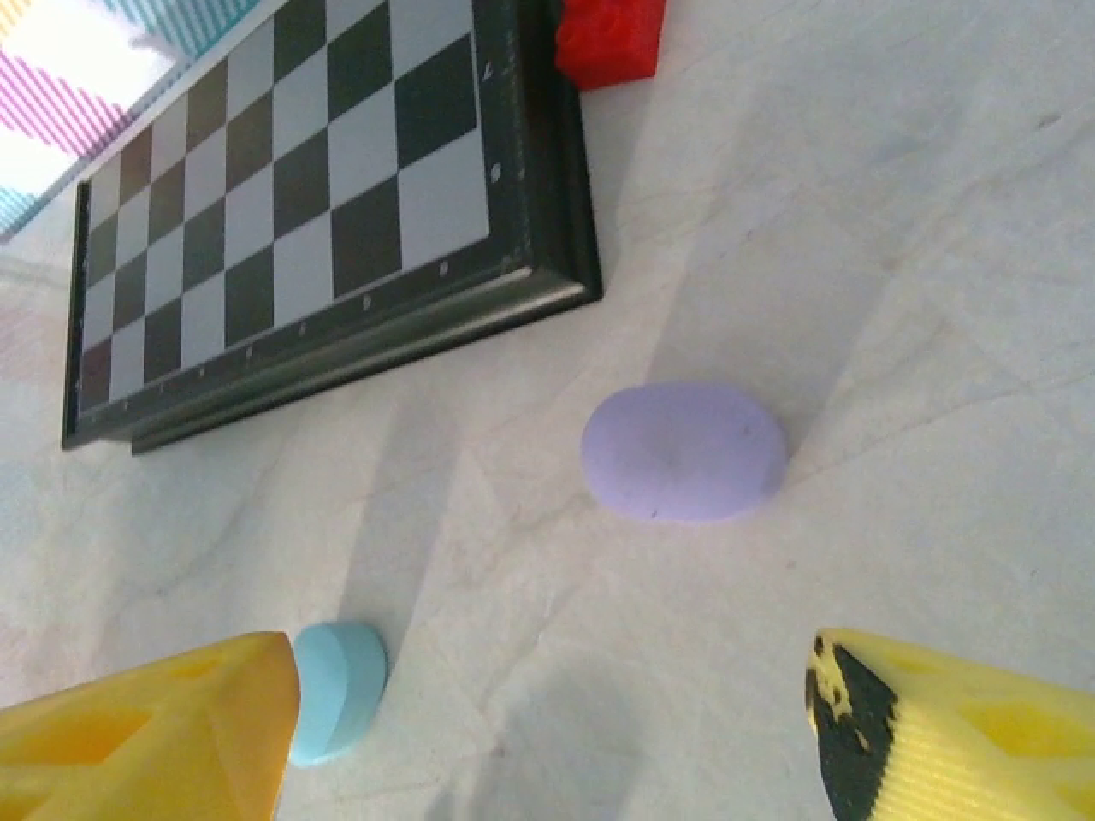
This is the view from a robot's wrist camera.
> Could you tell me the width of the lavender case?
A grasp on the lavender case requires a jaw opening of about 3.9 cm.
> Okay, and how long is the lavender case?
The object referred to as the lavender case is roughly 6.0 cm long.
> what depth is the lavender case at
The estimated depth of the lavender case from the camera is 18.8 cm.
